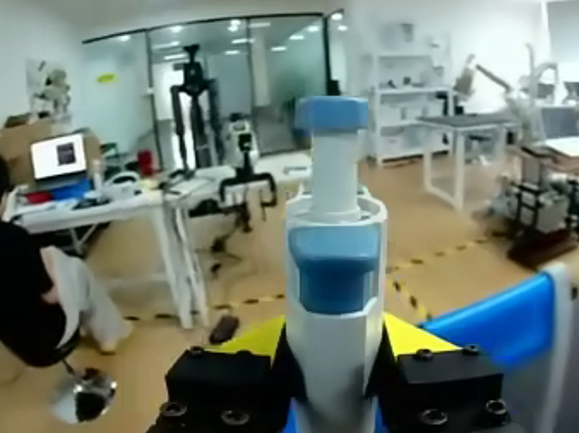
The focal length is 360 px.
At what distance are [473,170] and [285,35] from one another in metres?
3.526

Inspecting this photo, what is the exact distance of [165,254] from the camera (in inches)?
66.44

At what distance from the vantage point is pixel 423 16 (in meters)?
4.139

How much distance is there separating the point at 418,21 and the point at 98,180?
4.397 meters

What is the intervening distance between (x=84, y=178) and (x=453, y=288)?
210.0 centimetres

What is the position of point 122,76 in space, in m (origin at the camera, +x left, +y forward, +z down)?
(2.649, 4.926, -2.085)

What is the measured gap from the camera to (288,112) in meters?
5.637

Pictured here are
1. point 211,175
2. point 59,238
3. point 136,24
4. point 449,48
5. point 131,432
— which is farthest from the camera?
point 136,24

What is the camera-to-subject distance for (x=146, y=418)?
4.219 ft

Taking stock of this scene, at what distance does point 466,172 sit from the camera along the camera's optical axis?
388.4 cm

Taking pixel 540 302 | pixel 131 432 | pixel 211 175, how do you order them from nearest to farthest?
pixel 540 302
pixel 131 432
pixel 211 175

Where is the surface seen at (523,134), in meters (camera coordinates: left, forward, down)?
(-1.781, 2.325, -0.605)

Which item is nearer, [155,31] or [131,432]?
[131,432]

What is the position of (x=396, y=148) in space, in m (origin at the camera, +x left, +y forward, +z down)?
(-1.360, 4.444, -0.866)

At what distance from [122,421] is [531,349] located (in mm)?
1582

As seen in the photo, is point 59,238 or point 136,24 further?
point 136,24

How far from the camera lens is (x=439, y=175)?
384.8 cm

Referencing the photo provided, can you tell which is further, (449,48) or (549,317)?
(449,48)

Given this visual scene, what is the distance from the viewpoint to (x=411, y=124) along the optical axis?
14.046ft

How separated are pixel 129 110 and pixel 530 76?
17.339 feet

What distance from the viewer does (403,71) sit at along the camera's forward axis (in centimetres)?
430.3

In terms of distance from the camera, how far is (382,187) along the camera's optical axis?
12.188 ft

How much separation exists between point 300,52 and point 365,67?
4.991ft
